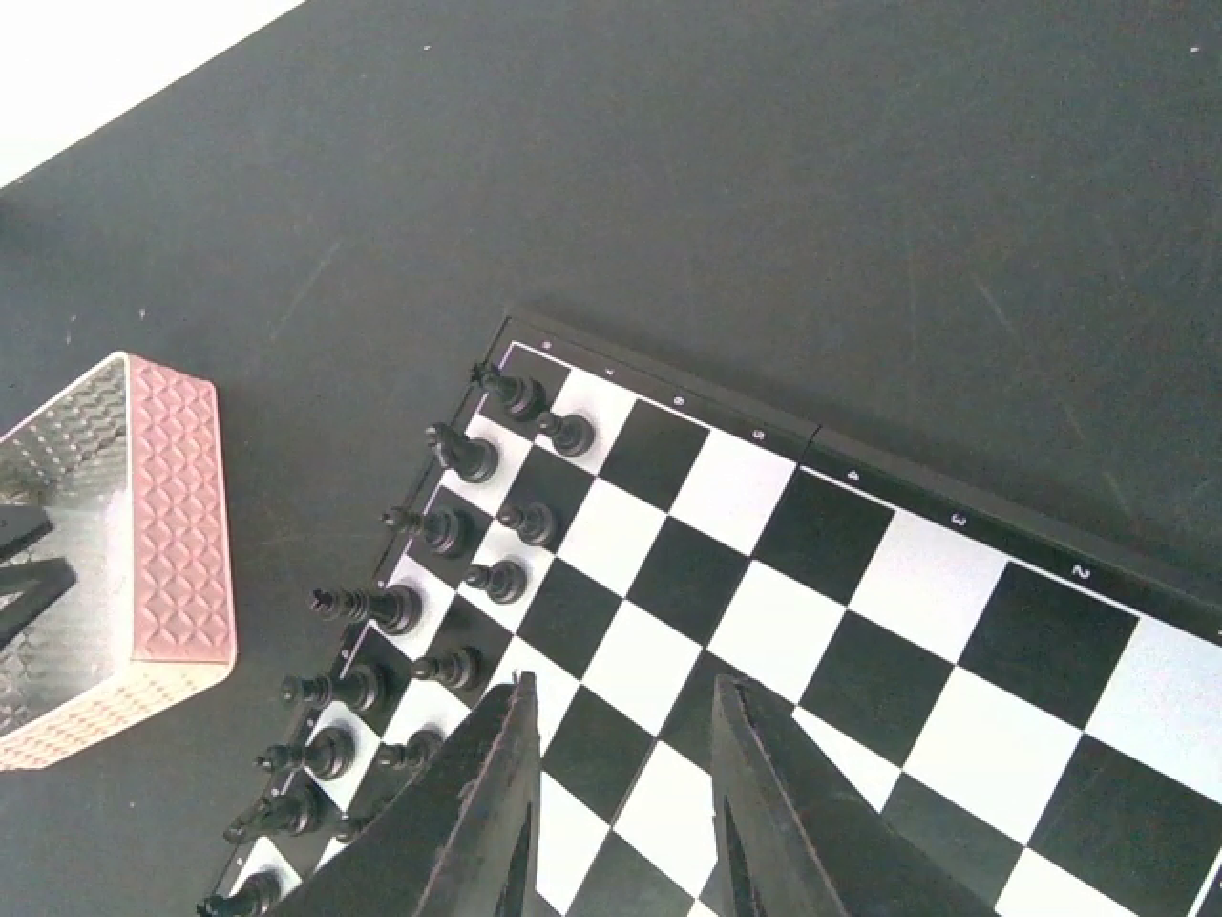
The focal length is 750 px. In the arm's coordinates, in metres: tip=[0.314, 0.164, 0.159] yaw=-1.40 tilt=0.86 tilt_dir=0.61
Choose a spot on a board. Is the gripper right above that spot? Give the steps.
Board: pixel (821, 575)
Going straight down, the gripper lands at: (834, 707)
Error right in the picture ≈ -0.001 m
Error up in the picture ≈ 0.038 m
Picture right, in the arm's axes = (cos(yaw), sin(yaw)) = (cos(-1.40), sin(-1.40)) = (0.170, -0.985)
Picture up, in the arm's axes = (-sin(yaw), cos(yaw)) = (0.985, 0.170)
Move = error right * picture right + error up * picture up = -0.001 * (0.170, -0.985) + 0.038 * (0.985, 0.170) = (0.037, 0.007) m
Target = tip + move = (0.314, 0.164) + (0.037, 0.007) = (0.351, 0.171) m
Length of the move = sqrt(0.037^2 + 0.007^2) = 0.038 m
Lined up (within 0.02 m)? 0.038 >= 0.02, so no
